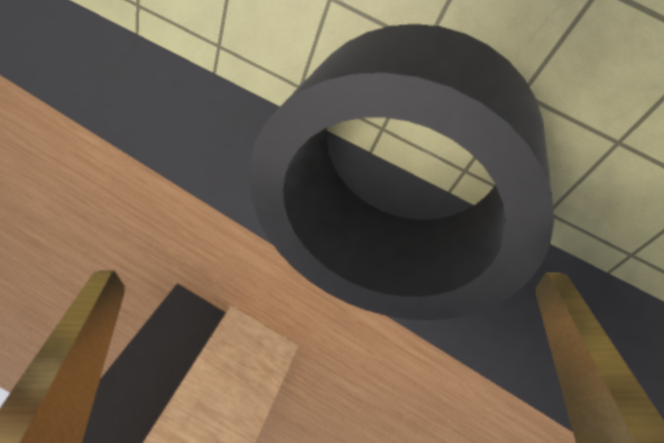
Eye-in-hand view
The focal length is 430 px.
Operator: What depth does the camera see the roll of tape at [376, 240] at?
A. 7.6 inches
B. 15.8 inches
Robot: A
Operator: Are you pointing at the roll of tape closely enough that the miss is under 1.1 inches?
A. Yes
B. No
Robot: B
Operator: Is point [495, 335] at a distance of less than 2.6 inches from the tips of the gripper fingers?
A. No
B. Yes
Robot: A
